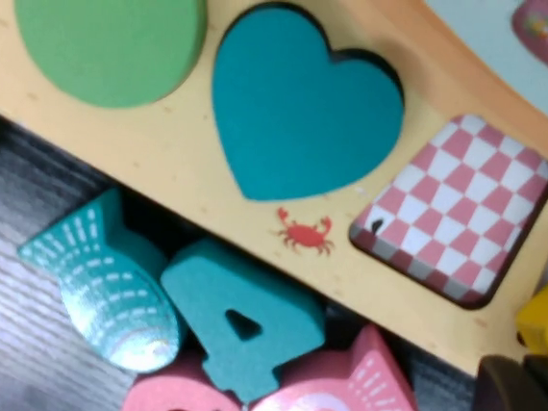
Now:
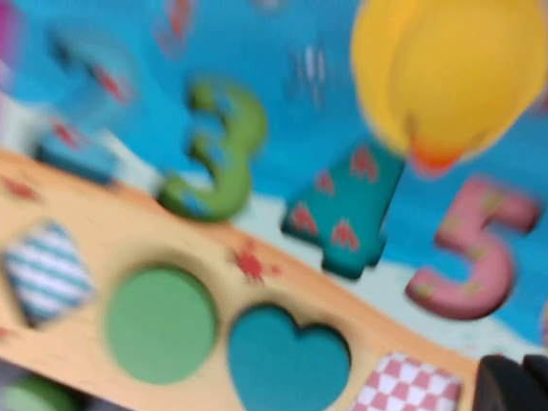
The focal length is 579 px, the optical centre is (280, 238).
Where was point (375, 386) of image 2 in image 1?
[425, 166]
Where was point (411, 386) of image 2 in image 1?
[477, 173]
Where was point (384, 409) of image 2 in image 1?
[429, 201]
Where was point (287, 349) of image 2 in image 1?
[310, 83]
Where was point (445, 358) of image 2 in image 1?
[543, 136]
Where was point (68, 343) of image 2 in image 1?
out of view
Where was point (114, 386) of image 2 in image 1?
[38, 107]
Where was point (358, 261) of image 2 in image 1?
out of view
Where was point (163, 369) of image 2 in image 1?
[112, 86]
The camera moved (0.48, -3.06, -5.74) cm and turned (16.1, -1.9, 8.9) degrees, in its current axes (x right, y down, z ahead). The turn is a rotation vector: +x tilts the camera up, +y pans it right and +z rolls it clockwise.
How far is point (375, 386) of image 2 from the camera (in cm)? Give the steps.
In image 1: (425, 166)
Lens distortion: small
With the camera's turn undone = (425, 166) rotated by (-16.1, 1.9, -8.9) degrees = (445, 306)
Disparity in y = 306 - 386 = -80 px
Pixels from centre = 306 - 238 = 68 px
Depth = (focal length × move down - pixels from centre × move ahead) / disparity = (579 × (-3.06) - 68 × (-5.74)) / (-80) = (-1771.74 - (-390.32)) / (-80) = -1381.42 / (-80) = 17.3 cm
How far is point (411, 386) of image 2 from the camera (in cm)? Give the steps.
In image 1: (477, 173)
Lens distortion: small
With the camera's turn undone = (477, 173) rotated by (-16.1, 1.9, -8.9) degrees = (499, 305)
Disparity in x = 499 - 411 = 88 px
Pixels from centre = 499 - 280 = 219 px
Depth = (focal length × move right - pixels from centre × move ahead) / disparity = (579 × 0.48 - 219 × (-5.74)) / 88 = (277.92 - (-1257.06)) / 88 = 1534.98 / 88 = 17.4 cm
